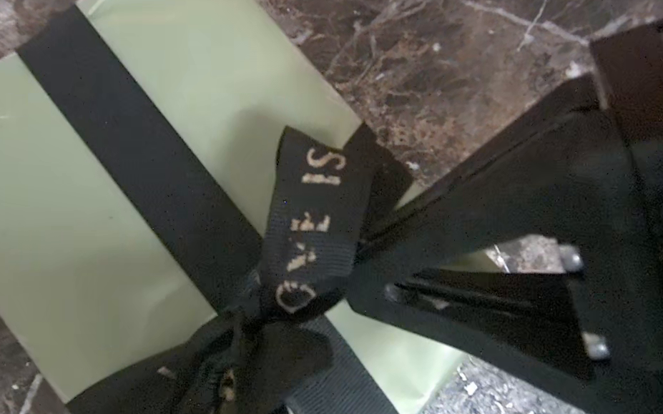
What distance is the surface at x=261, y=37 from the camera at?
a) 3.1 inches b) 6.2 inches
b)
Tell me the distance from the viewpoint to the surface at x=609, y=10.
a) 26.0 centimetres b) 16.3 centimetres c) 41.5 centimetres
a)
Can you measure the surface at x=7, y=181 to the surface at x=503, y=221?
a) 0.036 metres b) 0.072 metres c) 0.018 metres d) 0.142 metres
d)
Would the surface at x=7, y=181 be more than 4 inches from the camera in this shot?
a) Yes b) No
a)
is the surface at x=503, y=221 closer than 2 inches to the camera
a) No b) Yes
a)
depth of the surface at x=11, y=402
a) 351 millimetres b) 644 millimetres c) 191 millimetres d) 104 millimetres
c)
